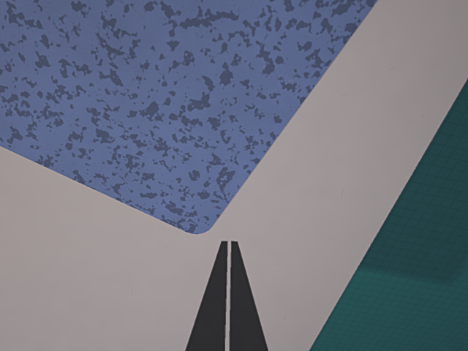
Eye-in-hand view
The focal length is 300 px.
With depth held fixed, what translation aligns the gripper with pixel x=93, y=319? [cm] Reply in plain English. The offset is 15.2 centimetres left and 23.4 centimetres down.
The gripper tips — how far from pixel x=282, y=170? [cm] Reply in plain English. 13.7 centimetres.
Align with pixel x=286, y=173: left or right? Reply in plain English. Right for pixel x=286, y=173.
How far from the camera would you say pixel x=286, y=173 is? [cm] Reply in plain English. It's roughly 23.1 centimetres from the lens.
